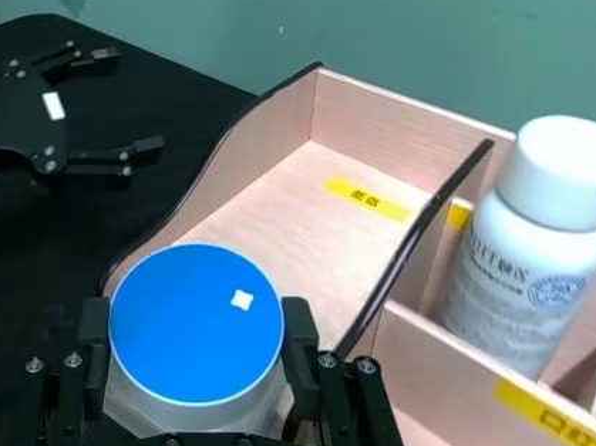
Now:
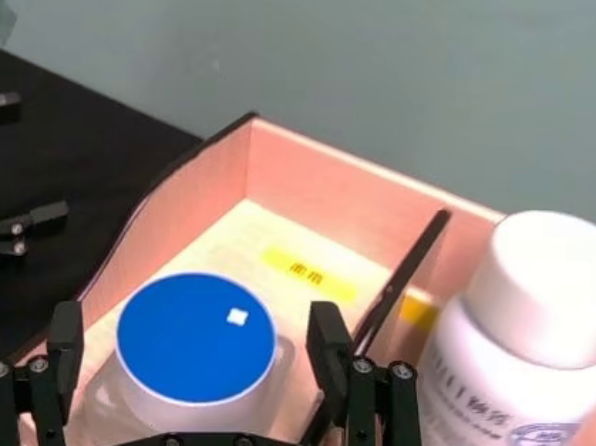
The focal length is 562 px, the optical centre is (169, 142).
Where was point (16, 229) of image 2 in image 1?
[123, 156]
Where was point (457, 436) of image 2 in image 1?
[489, 295]
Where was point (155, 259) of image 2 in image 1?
[236, 184]
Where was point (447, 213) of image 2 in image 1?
[490, 142]
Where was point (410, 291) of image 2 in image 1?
[455, 201]
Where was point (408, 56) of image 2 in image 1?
[461, 16]
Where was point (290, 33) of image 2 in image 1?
out of view
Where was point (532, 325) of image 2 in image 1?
[547, 197]
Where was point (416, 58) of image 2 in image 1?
[468, 18]
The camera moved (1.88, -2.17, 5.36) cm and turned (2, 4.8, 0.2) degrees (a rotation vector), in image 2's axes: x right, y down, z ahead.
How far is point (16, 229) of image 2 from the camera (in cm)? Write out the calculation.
In image 1: (123, 156)
Lens distortion: small
With the camera's turn undone = (123, 156) rotated by (-2, -4.8, -0.2) degrees = (75, 176)
Disparity in x = 75 - 16 = 59 px
Pixels from centre = 75 - 169 = -94 px
Depth = (focal length * move right - pixels from centre * move ahead) / disparity = (562 * 1.88 - (-94) * 5.36) / 59 = (1056.56 - (-503.84)) / 59 = 1560.4 / 59 = 26.4 cm
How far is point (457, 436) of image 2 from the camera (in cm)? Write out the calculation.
In image 1: (489, 295)
Lens distortion: small
With the camera's turn undone = (489, 295) rotated by (-2, -4.8, -0.2) degrees = (433, 308)
Disparity in y = 308 - 436 = -128 px
Pixels from centre = 308 - 142 = 166 px
Depth = (focal length * move down - pixels from centre * move ahead) / disparity = (562 * (-2.17) - 166 * 5.36) / (-128) = (-1219.54 - 889.76) / (-128) = -2109.3 / (-128) = 16.5 cm
